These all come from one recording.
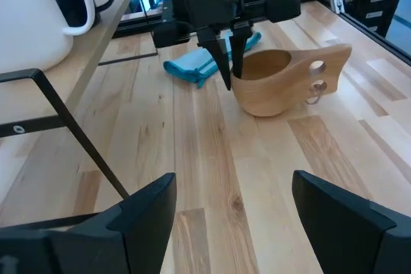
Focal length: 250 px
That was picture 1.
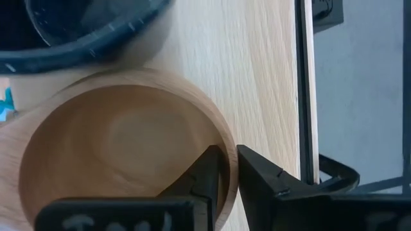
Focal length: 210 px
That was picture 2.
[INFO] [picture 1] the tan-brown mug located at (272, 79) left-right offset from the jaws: right by 6.8 centimetres
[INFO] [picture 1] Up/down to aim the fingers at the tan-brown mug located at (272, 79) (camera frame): up
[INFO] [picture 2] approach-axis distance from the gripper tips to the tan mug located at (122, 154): 1.7 centimetres
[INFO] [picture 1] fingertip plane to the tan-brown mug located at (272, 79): 22.2 centimetres
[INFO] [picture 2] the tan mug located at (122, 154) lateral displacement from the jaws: left by 6.3 centimetres
